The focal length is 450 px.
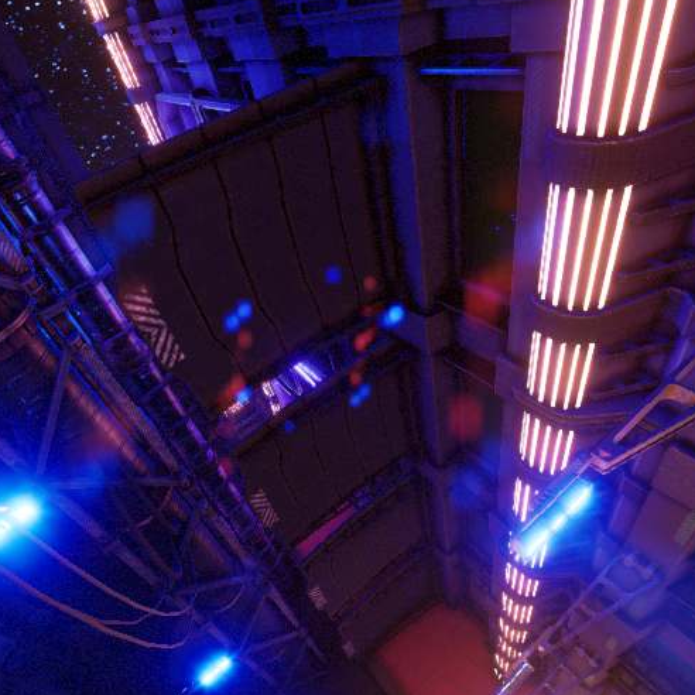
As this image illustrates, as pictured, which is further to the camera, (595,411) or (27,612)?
(27,612)

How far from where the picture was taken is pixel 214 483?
1509 cm

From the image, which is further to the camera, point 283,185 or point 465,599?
point 465,599

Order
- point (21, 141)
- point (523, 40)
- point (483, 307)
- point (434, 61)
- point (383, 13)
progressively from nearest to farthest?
1. point (523, 40)
2. point (383, 13)
3. point (434, 61)
4. point (483, 307)
5. point (21, 141)

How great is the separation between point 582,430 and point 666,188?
3182 millimetres

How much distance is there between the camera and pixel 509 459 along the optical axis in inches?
354

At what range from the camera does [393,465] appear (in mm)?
11700

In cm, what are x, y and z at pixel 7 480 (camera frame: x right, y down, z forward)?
(-970, 381, 1194)

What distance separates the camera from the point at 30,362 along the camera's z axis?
263 inches

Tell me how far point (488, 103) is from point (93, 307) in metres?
8.99

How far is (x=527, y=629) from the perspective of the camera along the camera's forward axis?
1196cm

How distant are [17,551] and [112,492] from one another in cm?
915

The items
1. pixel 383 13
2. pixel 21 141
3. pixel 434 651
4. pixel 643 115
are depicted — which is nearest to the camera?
pixel 643 115

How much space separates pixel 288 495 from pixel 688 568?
6969mm

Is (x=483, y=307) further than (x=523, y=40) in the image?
Yes

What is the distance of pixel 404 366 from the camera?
32.1 ft

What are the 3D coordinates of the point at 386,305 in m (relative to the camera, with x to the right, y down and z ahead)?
(0.71, -0.79, 8.84)

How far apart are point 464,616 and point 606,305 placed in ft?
55.8

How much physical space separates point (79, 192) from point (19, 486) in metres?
11.4

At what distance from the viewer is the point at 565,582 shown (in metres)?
10.8

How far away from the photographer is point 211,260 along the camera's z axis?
6255 millimetres

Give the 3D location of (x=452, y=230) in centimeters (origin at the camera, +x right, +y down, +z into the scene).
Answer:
(167, -188, 761)

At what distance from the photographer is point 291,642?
16839 mm
